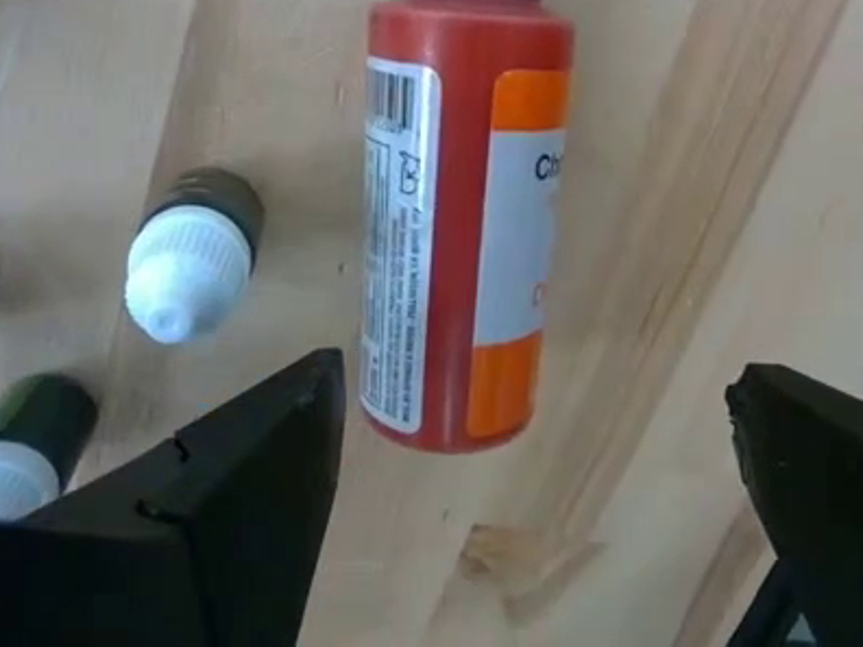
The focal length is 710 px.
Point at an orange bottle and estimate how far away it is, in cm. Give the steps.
Location: (460, 171)
Edge pixels: (364, 154), (560, 160)
Size in the image = √((560 − 364)² + (160 − 154)²) = 196 px
Actual size ≈ 3.2 cm
Distance = focal length × actual size ÷ size in the image = 710 × 3.2 ÷ 196 = 11.6 cm
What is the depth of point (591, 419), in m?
0.173
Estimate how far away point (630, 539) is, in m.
0.191
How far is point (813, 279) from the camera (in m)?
0.173
